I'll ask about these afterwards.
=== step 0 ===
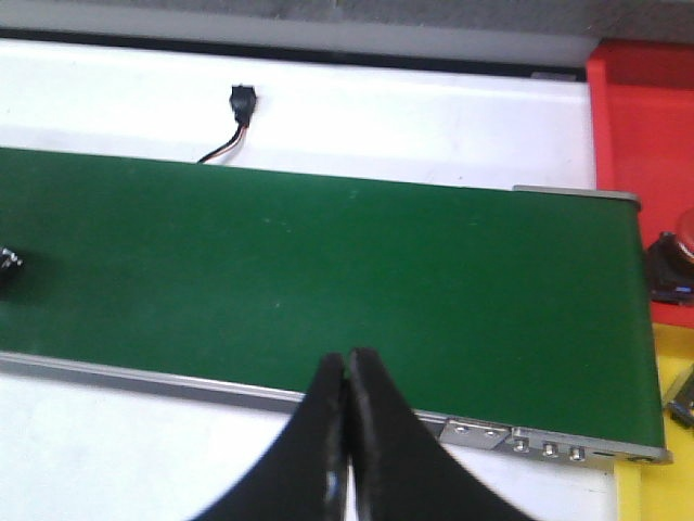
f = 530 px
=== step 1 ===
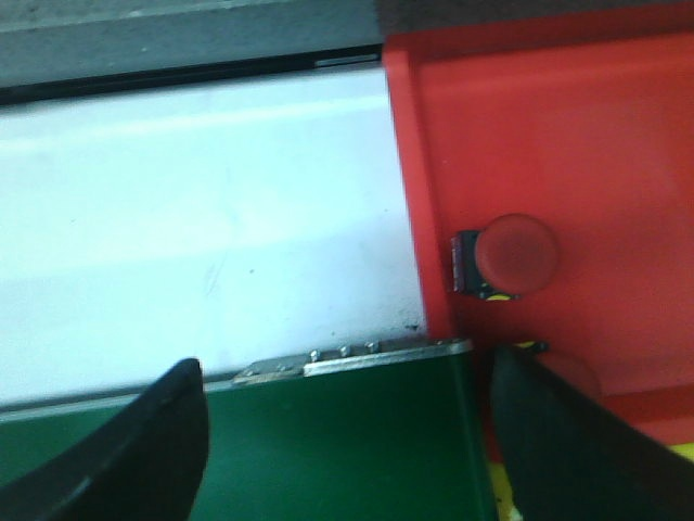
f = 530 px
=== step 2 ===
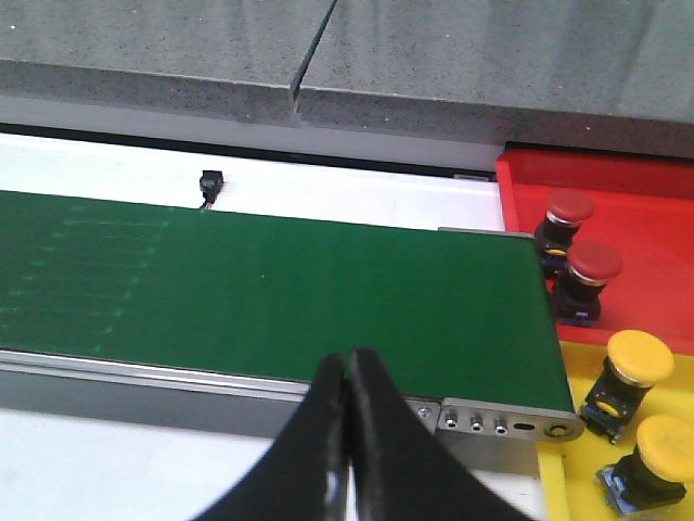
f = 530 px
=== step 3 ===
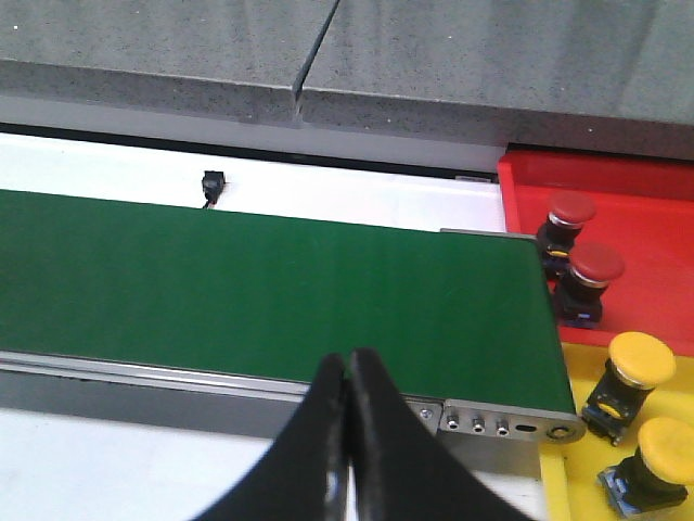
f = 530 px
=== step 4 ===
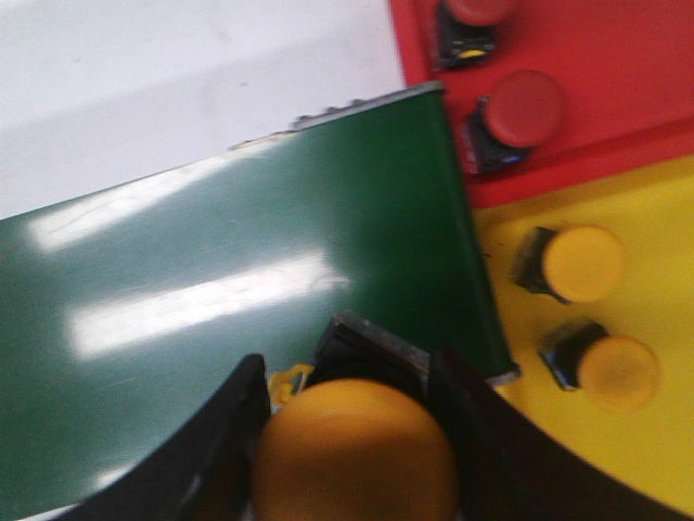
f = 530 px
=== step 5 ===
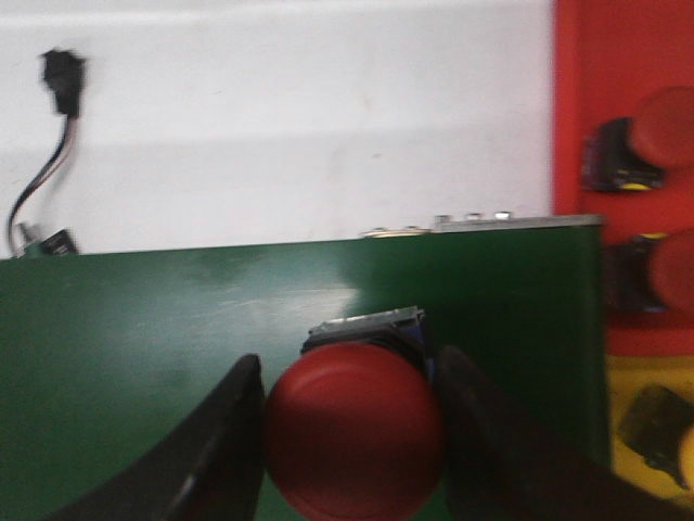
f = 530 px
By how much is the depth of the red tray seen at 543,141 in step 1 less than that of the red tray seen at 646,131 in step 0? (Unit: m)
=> 0.118 meters
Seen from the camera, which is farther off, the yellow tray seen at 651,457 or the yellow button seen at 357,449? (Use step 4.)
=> The yellow tray
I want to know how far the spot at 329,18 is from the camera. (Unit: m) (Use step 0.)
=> Approx. 0.458 meters
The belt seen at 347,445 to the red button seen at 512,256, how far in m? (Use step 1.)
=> Approx. 0.112 meters
